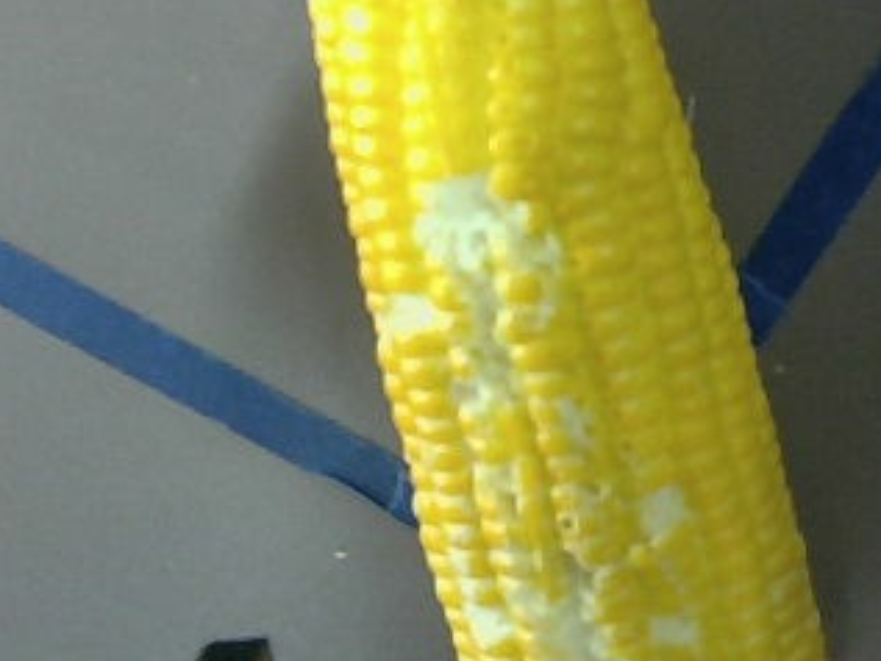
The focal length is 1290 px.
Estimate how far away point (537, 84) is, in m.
0.153
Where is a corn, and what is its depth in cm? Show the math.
Position in the image: (601, 501)
Edges: (362, 280), (708, 197)
Size in the image = √((708 − 362)² + (280 − 197)²) = 356 px
Actual size ≈ 4.6 cm
Depth = focal length × actual size / size in the image = 1290 × 4.6 / 356 = 16.7 cm
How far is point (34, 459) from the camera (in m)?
0.211
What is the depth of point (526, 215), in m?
0.155
